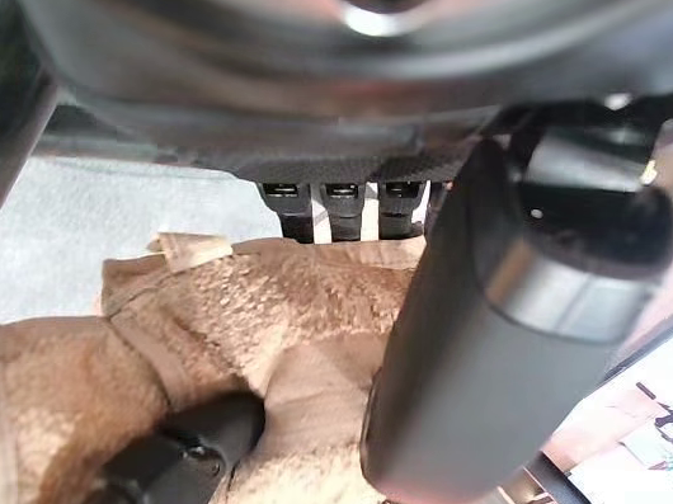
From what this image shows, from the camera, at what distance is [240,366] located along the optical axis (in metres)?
0.126

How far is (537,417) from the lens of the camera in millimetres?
64

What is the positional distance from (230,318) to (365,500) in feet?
0.265

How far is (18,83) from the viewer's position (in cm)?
19.8

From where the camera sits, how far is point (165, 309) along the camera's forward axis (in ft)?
0.420

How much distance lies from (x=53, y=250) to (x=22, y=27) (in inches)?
22.23

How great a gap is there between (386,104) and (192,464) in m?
0.107

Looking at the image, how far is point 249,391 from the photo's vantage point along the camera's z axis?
0.415ft

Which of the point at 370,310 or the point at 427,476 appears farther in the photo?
the point at 370,310

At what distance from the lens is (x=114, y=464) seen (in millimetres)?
101

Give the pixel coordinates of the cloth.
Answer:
(252, 333)

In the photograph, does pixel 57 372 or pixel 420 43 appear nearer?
pixel 420 43

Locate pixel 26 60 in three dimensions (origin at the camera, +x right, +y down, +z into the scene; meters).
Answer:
(-0.144, -0.089, 0.193)

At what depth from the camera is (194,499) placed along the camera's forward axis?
107mm

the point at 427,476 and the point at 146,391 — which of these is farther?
the point at 146,391

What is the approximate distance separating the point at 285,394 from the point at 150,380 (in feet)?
0.138

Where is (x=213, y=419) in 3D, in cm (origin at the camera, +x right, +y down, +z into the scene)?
(-3.7, 5.1, 11.6)

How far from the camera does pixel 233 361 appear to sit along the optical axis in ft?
0.414
